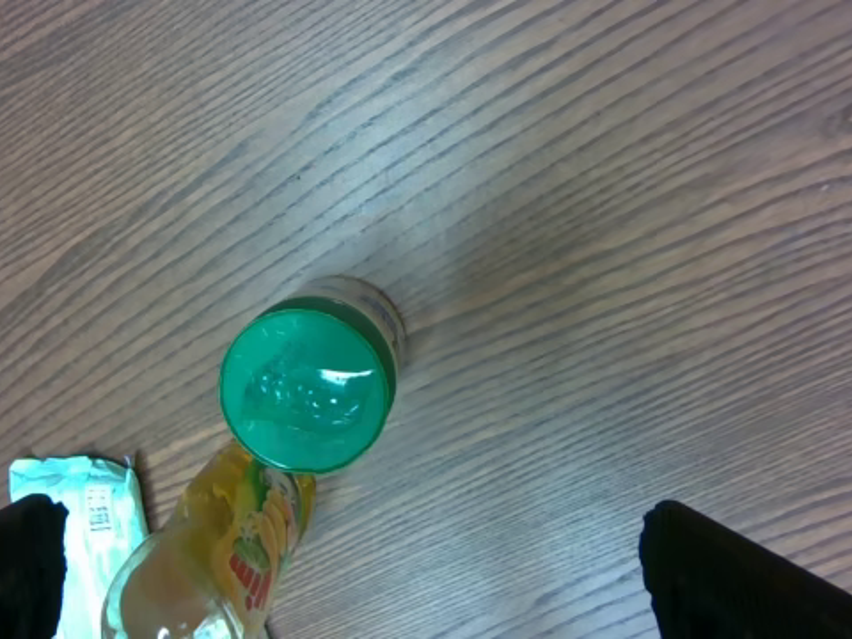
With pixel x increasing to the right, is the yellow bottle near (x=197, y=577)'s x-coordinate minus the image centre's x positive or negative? Negative
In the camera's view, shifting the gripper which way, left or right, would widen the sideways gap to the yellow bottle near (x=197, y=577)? Right
